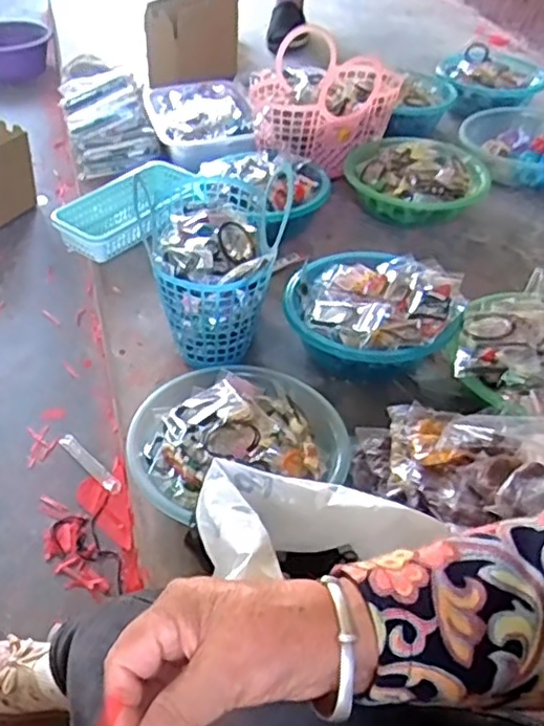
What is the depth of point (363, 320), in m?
0.86
